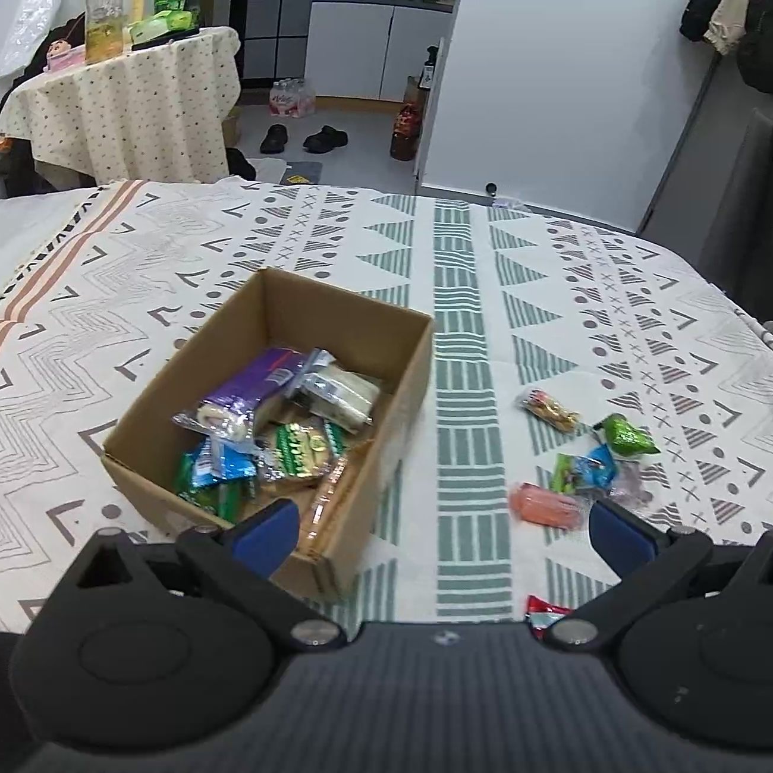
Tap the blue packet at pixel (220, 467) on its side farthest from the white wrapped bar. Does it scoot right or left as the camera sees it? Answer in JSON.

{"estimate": "right"}

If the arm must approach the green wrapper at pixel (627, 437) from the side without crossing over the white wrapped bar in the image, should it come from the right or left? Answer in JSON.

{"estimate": "right"}

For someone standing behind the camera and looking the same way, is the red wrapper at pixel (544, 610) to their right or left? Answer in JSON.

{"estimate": "right"}

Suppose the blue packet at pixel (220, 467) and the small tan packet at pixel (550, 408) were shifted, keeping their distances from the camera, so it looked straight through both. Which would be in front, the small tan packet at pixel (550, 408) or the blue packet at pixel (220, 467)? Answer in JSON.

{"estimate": "the blue packet"}

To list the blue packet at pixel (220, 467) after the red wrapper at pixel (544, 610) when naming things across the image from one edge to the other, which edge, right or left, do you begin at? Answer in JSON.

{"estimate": "right"}

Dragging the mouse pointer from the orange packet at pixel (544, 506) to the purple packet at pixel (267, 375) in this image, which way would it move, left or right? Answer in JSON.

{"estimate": "left"}

